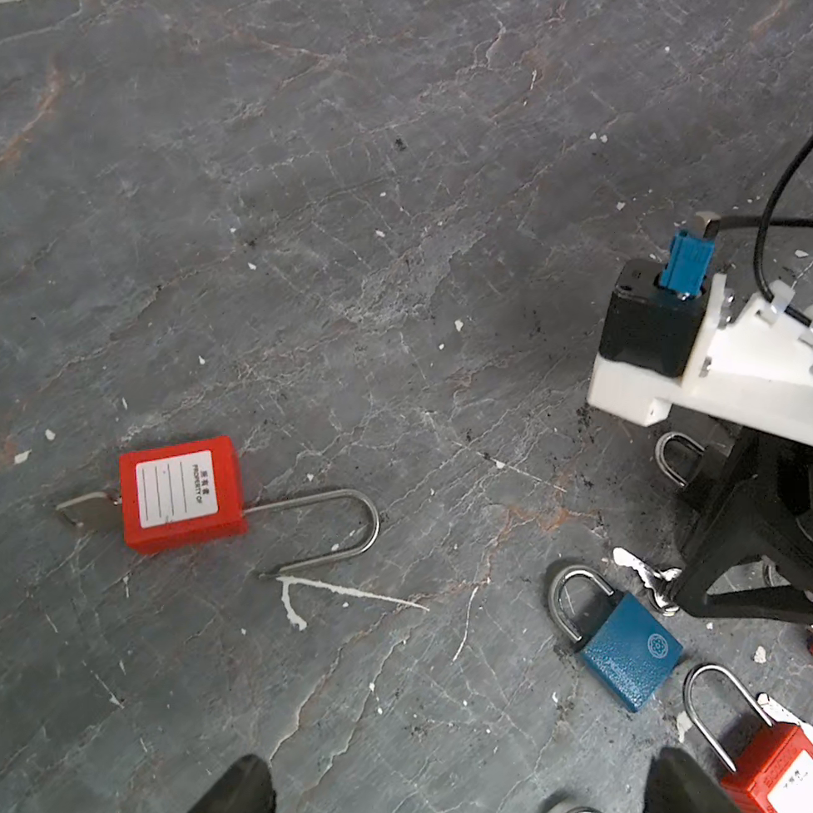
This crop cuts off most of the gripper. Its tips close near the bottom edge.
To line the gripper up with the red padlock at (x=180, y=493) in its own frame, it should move 11.6 centimetres left and 2.6 centimetres down.
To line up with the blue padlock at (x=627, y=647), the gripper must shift right.
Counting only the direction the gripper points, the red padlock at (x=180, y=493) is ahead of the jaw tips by 14.9 centimetres.
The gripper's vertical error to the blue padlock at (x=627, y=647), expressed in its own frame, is 8.9 centimetres down.
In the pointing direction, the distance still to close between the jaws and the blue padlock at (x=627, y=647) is 12.8 centimetres.
